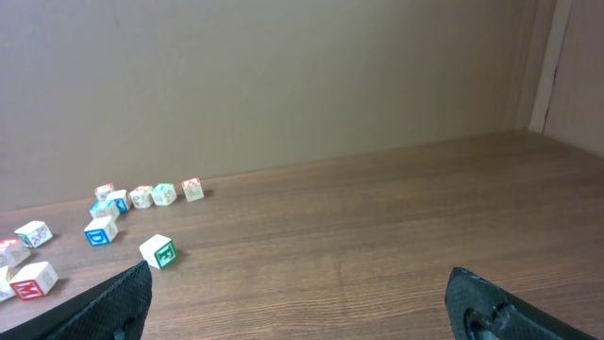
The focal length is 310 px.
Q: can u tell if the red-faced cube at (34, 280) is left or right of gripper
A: Left.
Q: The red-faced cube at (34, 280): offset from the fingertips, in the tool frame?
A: 32.4 centimetres left / 20.5 centimetres down / 20.6 centimetres forward.
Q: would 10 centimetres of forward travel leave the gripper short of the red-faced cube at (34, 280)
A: Yes.
